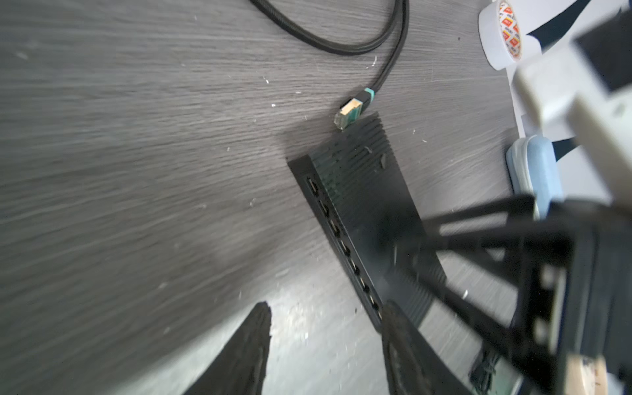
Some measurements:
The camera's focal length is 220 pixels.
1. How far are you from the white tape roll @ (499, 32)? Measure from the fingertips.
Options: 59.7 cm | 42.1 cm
42.1 cm
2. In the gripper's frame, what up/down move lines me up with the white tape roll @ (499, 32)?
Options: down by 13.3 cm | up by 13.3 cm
up by 13.3 cm
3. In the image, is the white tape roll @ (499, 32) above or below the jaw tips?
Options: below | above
above
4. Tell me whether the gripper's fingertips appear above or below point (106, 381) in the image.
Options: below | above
above
